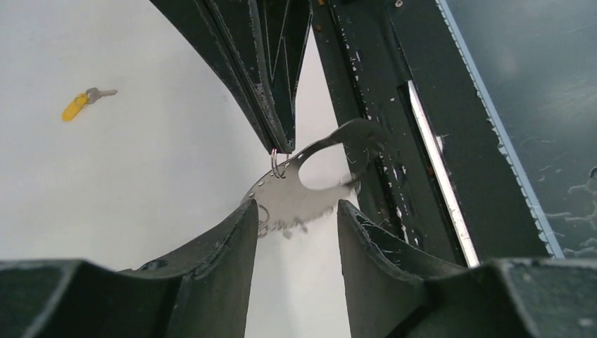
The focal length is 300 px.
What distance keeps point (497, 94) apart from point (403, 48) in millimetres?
115

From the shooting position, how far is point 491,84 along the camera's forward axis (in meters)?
0.323

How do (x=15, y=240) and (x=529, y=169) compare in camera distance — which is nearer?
(x=529, y=169)

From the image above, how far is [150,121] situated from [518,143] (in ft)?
1.432

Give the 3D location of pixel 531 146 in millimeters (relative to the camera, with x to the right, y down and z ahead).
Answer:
(230, -24, 298)

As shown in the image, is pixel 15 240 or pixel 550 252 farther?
pixel 15 240

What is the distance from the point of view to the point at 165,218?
36.1 centimetres

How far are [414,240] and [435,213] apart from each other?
3.4cm

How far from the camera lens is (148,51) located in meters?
0.444

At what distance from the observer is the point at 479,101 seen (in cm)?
32.0

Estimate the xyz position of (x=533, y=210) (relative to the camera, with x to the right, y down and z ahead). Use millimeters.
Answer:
(220, 38, 282)

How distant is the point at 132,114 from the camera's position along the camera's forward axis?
41.6 cm

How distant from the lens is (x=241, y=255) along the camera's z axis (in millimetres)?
103

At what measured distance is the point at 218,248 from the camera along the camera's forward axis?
0.286 ft

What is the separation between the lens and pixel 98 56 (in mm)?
462

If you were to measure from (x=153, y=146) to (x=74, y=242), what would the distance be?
0.153 meters

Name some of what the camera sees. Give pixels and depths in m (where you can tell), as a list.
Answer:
- grey oval keyring [287, 203]
- yellow-headed key [79, 104]: 0.440 m
